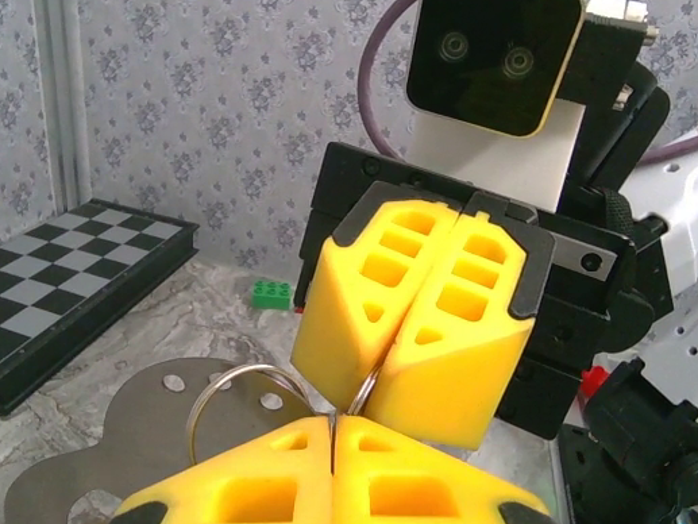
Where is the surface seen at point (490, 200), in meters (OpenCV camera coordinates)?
(0.041, -0.018, 0.155)

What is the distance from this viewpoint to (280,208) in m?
0.775

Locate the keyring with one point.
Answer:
(238, 369)

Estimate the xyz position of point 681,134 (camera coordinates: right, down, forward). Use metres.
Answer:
(0.381, -0.147, 0.619)

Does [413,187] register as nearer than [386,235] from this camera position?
No

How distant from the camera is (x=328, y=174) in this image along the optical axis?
175mm

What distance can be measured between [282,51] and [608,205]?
1.771 ft

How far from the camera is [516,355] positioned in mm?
115

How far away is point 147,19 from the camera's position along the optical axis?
2.280 ft

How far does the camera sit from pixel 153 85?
0.735 meters

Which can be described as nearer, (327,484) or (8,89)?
(327,484)

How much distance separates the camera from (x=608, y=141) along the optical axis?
234 millimetres

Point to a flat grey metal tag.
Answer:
(142, 450)

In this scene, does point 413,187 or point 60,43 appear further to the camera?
point 60,43

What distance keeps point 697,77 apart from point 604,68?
22.31 inches

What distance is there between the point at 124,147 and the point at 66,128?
0.294 feet

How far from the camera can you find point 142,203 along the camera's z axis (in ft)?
2.707

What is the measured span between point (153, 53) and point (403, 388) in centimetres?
74.2

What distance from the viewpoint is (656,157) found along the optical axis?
0.292 m
